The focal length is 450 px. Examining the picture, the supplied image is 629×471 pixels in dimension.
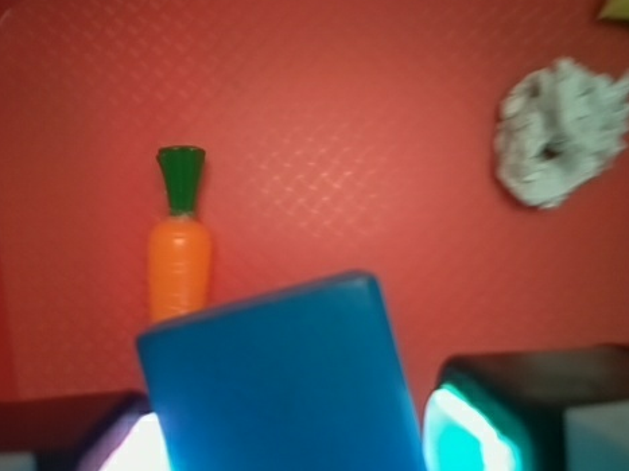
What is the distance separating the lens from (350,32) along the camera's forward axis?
0.219 meters

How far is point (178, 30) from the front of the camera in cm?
21.3

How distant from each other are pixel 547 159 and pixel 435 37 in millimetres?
80

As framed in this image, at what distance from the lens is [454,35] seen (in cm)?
22.2

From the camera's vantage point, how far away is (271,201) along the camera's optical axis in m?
0.217

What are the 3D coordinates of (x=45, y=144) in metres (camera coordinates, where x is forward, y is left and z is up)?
(0.210, 0.131, 0.045)

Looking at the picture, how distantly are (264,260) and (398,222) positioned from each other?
0.068 meters

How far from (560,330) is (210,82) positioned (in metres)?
0.217

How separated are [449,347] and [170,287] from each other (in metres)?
0.140

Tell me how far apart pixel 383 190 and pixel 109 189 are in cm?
13.3

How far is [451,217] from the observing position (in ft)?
0.732

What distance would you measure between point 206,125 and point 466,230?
0.138 meters

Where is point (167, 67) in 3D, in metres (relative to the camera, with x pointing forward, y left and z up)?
(0.213, 0.070, 0.081)

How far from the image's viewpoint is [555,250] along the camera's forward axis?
227 millimetres

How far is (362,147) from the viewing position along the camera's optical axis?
220mm

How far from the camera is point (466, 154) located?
0.223 m

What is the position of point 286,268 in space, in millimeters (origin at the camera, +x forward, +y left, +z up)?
(218, 14, -16)

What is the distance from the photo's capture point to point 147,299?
0.700ft
